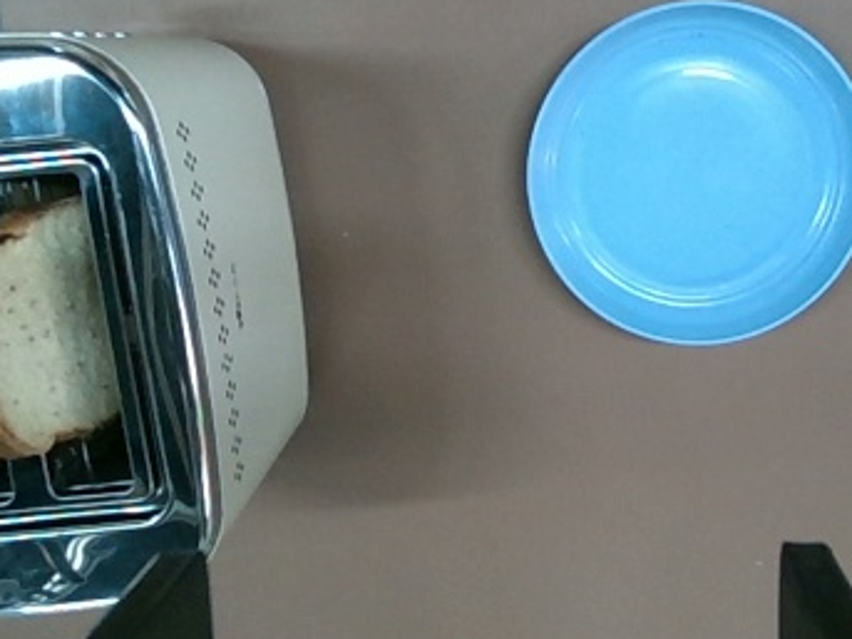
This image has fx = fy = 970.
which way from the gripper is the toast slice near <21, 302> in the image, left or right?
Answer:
left
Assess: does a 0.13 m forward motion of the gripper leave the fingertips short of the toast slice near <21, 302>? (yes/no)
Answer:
Yes.
